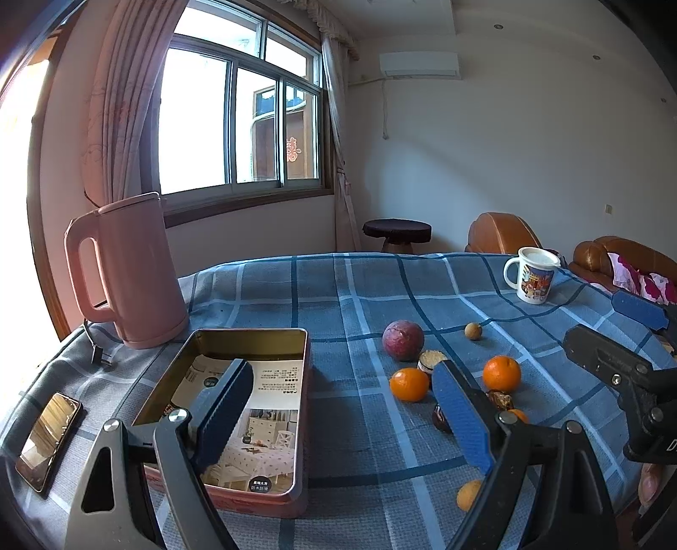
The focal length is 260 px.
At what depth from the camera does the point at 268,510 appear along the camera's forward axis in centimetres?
12.2

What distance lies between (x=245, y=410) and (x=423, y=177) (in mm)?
2612

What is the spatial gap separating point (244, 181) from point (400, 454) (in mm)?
1727

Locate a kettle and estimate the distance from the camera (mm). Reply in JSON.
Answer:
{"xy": [127, 271], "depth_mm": 281}

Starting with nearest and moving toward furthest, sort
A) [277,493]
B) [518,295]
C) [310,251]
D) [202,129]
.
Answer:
1. [277,493]
2. [518,295]
3. [202,129]
4. [310,251]

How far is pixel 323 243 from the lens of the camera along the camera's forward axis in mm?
2428

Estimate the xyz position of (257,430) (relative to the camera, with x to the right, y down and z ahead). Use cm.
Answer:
(-7.8, 13.1, 21.1)

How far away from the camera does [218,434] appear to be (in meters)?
0.074

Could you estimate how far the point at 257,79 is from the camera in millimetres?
1307

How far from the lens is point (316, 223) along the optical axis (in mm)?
2249

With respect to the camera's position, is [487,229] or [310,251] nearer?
[487,229]

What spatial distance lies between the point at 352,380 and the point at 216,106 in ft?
5.339

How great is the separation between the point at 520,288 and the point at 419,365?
360mm

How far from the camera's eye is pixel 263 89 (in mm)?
1401

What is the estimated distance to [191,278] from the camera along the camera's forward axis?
0.473 metres

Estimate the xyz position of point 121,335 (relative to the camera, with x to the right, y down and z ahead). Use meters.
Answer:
(-0.352, 0.070, 0.302)

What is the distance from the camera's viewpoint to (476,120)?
185.2 cm

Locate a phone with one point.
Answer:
(49,440)

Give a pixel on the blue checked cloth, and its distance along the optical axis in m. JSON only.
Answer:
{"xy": [360, 296], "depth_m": 0.454}

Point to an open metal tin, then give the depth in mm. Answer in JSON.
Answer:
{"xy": [305, 381], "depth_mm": 229}

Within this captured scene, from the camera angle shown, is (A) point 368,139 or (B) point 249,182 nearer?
(B) point 249,182
